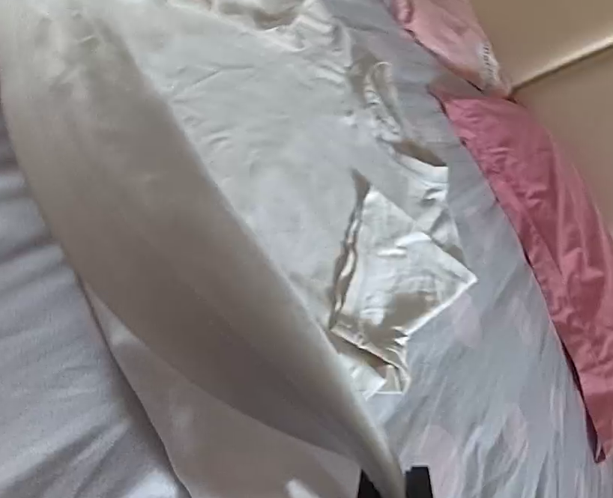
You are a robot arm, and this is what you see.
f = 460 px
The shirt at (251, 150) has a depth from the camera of 15 inches.
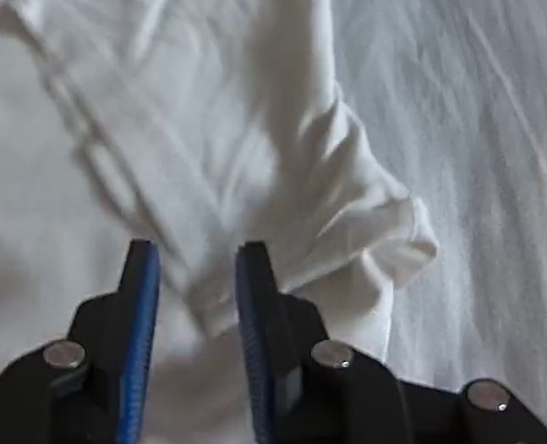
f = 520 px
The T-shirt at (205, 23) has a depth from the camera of 8 inches.
